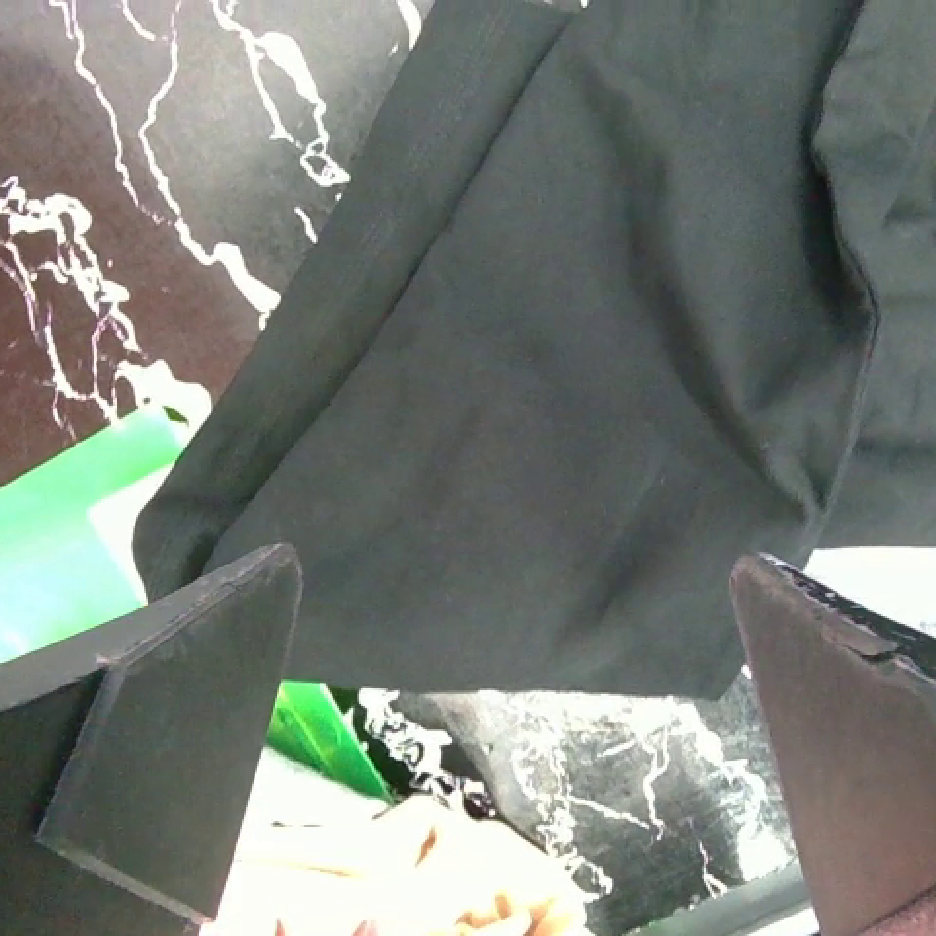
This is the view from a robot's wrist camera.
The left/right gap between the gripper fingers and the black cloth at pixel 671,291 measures 0.047 meters to the right.
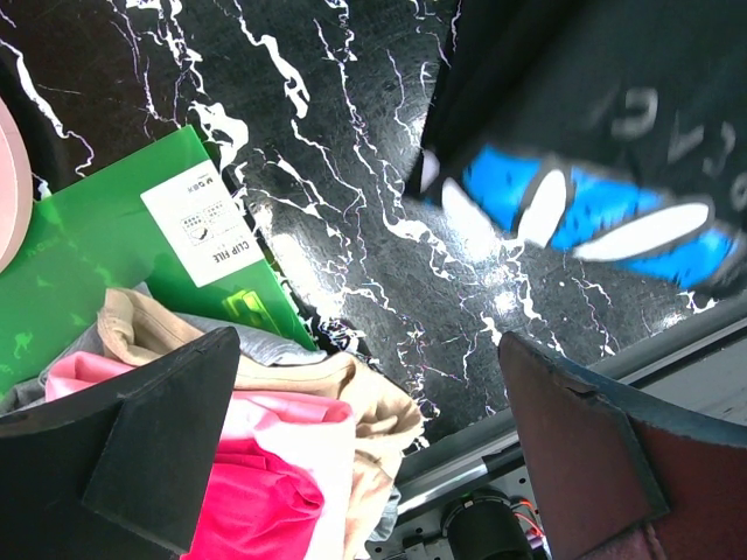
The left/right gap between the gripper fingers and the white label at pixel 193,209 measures 0.117 meters to the left.
